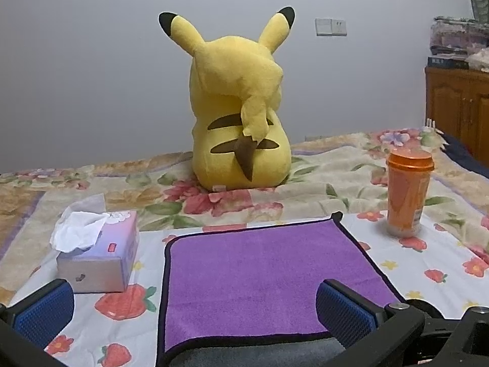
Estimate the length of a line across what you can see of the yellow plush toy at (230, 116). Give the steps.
Actual span ≈ 35.2 cm
Opposite edges: (227, 36), (234, 188)
Span in pixels = √((234 − 227)² + (188 − 36)²) = 152 px
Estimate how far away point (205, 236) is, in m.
0.620
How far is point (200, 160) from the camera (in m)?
0.873
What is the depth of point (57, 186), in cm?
95.3
